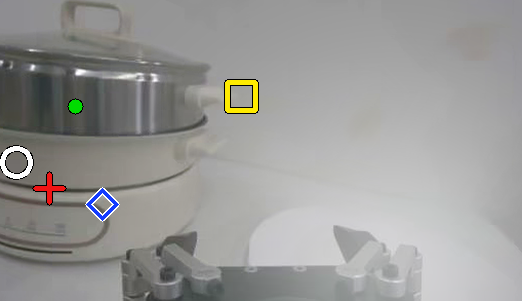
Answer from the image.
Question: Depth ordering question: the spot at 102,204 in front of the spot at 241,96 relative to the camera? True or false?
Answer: True

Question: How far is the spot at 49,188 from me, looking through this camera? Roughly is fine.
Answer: 33 centimeters

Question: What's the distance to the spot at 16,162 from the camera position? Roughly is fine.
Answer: 32 centimeters

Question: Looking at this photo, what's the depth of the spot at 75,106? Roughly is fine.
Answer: 31 centimeters

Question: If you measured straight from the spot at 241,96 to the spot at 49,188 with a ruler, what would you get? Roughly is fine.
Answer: 48 centimeters

